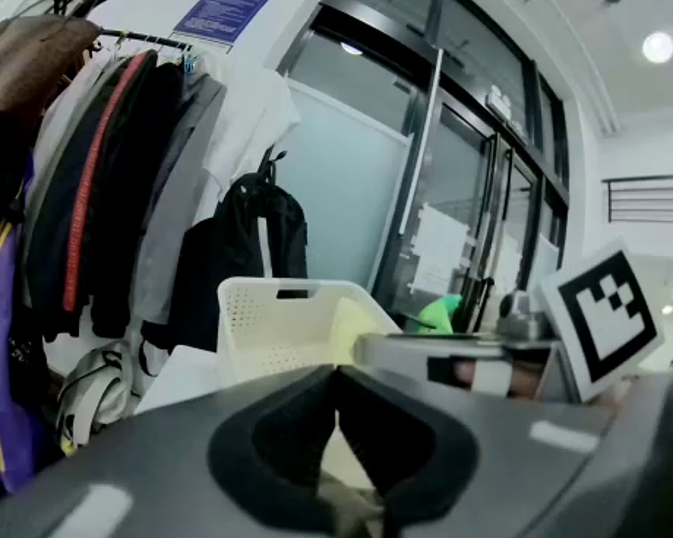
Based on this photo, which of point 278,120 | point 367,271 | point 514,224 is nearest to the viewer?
point 278,120

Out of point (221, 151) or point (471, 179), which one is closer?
point (221, 151)

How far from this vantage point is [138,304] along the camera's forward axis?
1.307 feet

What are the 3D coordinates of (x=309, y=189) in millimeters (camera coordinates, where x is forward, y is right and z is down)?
(1142, -146, -433)

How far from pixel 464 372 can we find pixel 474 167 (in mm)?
1953

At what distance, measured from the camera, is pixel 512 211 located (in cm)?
172.0

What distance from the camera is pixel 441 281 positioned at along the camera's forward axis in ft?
4.868

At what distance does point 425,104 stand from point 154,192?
65.08 inches

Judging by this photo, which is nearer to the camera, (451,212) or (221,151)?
(221,151)

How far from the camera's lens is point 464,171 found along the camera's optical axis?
147.4cm

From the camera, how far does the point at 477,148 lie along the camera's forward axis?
1509 millimetres

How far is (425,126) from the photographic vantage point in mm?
1211

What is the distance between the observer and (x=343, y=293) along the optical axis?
40.3cm

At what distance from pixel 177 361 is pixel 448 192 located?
1698mm

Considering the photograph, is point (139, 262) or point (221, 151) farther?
point (221, 151)

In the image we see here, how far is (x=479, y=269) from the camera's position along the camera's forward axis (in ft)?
5.155

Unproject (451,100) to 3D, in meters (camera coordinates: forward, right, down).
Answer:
(1.337, 0.908, -1.307)

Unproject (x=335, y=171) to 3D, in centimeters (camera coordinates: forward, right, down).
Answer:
(117.7, -0.3, -55.1)

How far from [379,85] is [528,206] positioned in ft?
6.319

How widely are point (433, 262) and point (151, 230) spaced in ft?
4.904

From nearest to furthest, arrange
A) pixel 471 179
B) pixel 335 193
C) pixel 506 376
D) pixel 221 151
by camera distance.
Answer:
pixel 506 376, pixel 221 151, pixel 335 193, pixel 471 179

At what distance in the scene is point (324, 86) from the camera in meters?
1.114

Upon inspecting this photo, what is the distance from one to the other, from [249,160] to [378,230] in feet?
3.020
